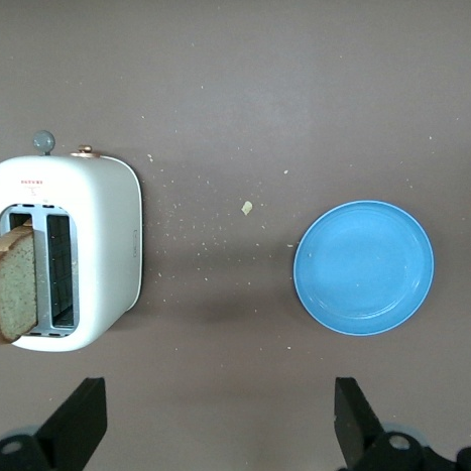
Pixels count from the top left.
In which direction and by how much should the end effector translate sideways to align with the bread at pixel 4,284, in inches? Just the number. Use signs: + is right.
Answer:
-8.8
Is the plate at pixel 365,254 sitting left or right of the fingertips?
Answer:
right
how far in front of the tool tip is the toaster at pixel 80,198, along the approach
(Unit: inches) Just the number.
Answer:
10.1
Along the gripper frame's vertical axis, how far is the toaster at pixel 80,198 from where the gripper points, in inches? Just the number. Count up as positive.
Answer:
3.3
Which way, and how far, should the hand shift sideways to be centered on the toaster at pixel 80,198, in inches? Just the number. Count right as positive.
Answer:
-6.6
